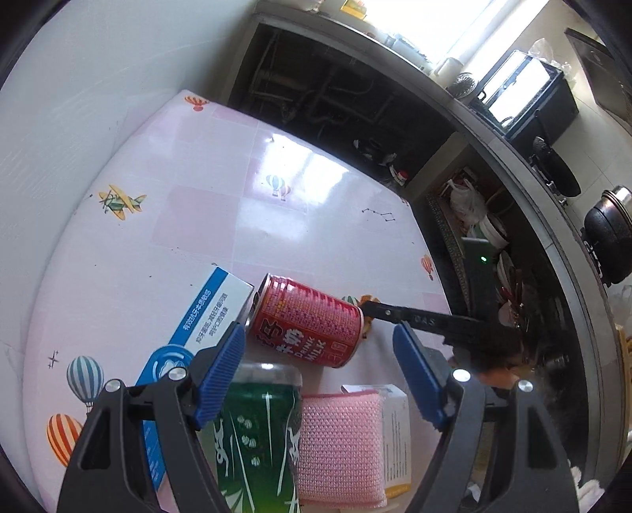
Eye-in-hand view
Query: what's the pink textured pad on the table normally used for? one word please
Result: cleaning
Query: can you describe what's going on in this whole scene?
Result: a gripper with blue-tipped fingers is over a pale table printed with balloons and planes, with a red can, a green container, a pink pad and a couple of boxes grouped together. another dark gripper or tool reaches in from the right near the can. behind the table there's a curved kitchen counter with open shelves below and black cookware and a bright window above.
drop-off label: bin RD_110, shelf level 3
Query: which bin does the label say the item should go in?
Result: it should go in bin RD_110.
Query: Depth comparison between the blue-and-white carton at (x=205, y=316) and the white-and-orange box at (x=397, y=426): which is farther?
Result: The white-and-orange box
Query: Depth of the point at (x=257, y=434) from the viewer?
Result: 11.6 centimeters
